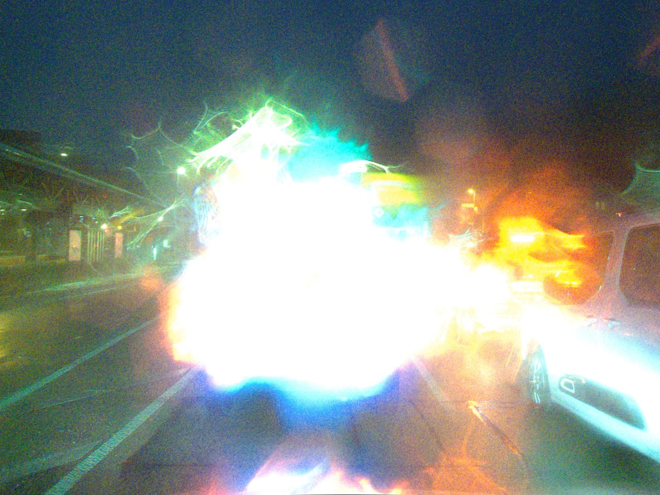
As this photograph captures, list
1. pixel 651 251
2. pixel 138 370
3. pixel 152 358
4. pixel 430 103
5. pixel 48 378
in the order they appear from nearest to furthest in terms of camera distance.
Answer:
1. pixel 651 251
2. pixel 48 378
3. pixel 138 370
4. pixel 152 358
5. pixel 430 103

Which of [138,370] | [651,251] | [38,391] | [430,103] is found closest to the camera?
[651,251]

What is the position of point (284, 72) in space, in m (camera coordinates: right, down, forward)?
(-0.38, -1.40, 5.61)

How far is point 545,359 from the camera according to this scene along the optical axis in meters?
6.15

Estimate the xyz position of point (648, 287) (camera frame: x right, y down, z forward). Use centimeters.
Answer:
(210, 25, 436)

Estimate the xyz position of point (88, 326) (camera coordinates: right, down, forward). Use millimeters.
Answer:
(-4433, 1388, 12324)

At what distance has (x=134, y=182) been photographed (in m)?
62.4

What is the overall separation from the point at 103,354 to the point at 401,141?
41.9 m

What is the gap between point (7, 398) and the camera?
662 centimetres

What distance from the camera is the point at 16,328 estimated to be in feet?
40.9

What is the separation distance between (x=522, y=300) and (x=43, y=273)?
17.7 metres

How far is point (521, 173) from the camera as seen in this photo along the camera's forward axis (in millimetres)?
37541

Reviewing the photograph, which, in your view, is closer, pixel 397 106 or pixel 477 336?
pixel 477 336

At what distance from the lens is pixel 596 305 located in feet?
16.2

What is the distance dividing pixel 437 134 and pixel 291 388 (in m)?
45.2

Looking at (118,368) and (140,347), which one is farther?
(140,347)

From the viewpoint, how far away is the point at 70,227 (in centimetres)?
3106

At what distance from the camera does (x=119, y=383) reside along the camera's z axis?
742 centimetres

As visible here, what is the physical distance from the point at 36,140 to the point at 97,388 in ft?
94.4

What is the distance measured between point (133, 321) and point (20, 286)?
360 inches

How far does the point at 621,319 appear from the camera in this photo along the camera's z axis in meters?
4.57

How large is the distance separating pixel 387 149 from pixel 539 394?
44312 millimetres

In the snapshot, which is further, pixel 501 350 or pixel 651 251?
pixel 501 350
